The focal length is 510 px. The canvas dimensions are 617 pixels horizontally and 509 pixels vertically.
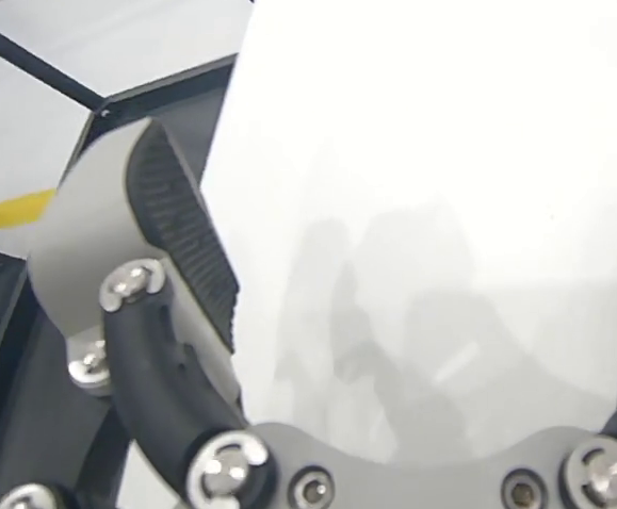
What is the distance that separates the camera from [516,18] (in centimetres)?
16.3

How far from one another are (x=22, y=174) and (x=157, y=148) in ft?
6.141

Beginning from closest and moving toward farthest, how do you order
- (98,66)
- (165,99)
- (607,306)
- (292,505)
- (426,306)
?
(292,505), (607,306), (426,306), (165,99), (98,66)

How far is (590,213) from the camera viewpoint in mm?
130

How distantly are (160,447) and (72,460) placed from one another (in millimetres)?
22

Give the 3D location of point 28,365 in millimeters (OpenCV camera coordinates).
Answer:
(-304, 117, 656)

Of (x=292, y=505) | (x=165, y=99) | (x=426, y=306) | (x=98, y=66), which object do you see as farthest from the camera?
(x=98, y=66)

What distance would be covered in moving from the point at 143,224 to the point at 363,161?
0.102 meters

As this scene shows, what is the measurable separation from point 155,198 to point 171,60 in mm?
1589

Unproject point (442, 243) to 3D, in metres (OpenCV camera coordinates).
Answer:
(0.041, -0.003, 0.155)

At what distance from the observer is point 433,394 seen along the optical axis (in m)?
0.144

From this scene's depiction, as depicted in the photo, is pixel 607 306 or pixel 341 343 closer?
pixel 607 306

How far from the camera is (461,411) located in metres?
0.138

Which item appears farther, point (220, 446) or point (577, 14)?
point (577, 14)

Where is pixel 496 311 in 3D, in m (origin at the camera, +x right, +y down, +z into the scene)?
(0.051, 0.016, 0.140)

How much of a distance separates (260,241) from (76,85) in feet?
2.107

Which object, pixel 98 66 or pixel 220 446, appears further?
pixel 98 66

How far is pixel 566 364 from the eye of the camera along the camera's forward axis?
125mm

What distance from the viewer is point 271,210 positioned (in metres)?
0.203

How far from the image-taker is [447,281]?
15.1 cm

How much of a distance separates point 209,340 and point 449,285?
0.252 ft

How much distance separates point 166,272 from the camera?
9.8 centimetres

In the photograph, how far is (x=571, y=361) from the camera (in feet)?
0.409
